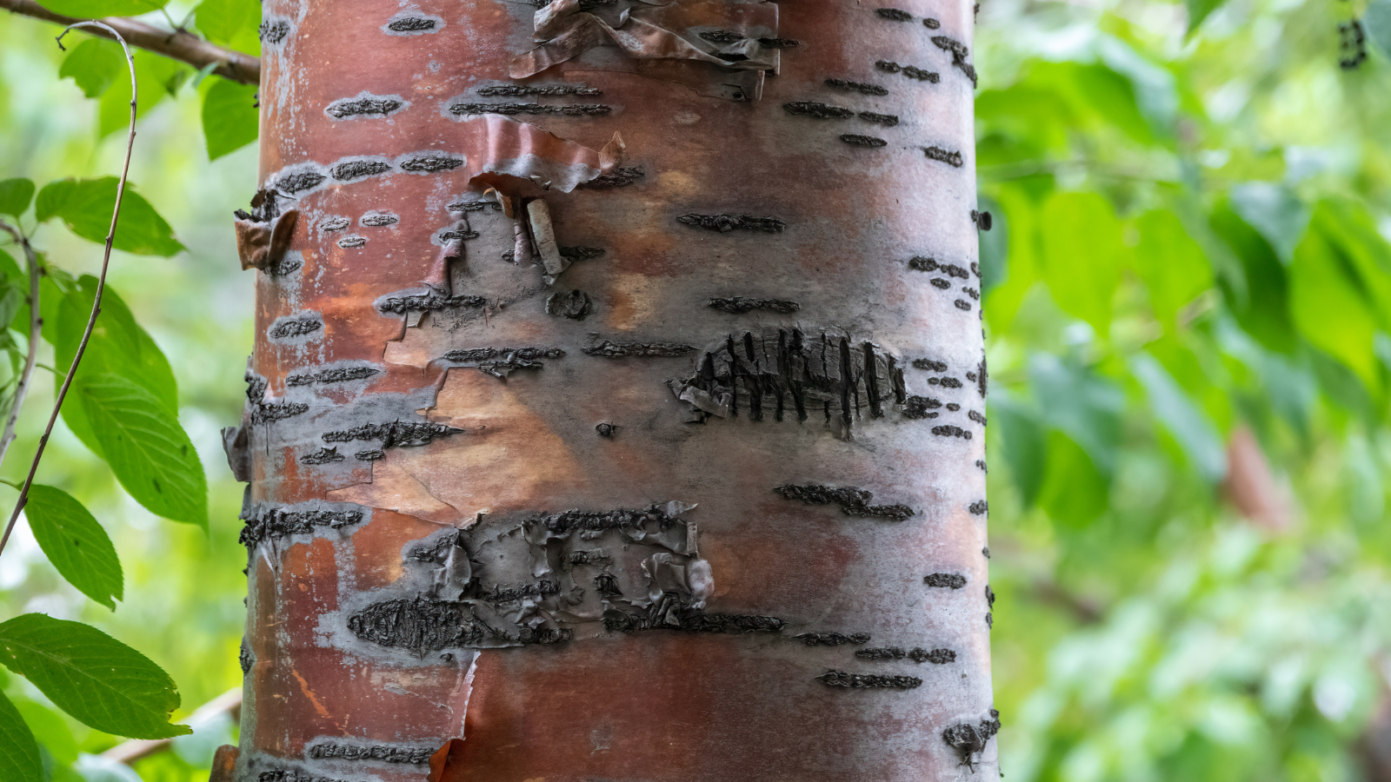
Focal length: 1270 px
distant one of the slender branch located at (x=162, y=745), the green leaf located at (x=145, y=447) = The slender branch.
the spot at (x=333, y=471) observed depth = 302 mm.
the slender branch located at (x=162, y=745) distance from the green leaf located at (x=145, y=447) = 196 mm.
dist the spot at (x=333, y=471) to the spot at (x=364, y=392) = 21 mm.
